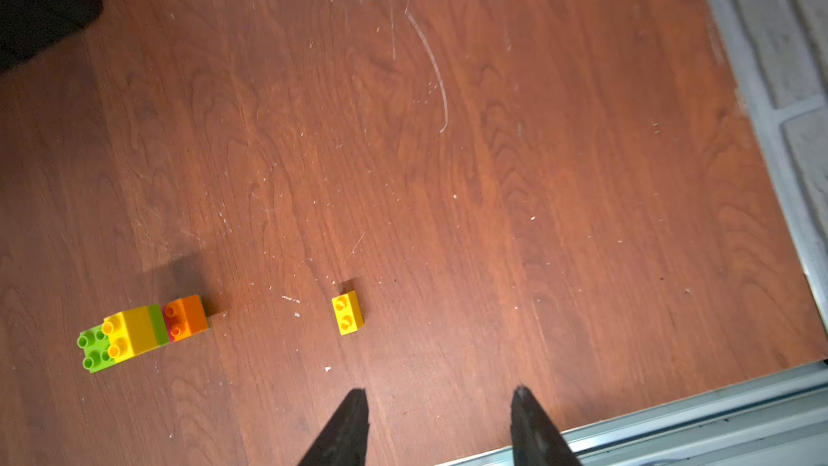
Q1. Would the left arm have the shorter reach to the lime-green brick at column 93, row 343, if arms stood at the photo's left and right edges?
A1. Yes

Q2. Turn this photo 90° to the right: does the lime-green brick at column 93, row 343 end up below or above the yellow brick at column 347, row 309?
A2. Above

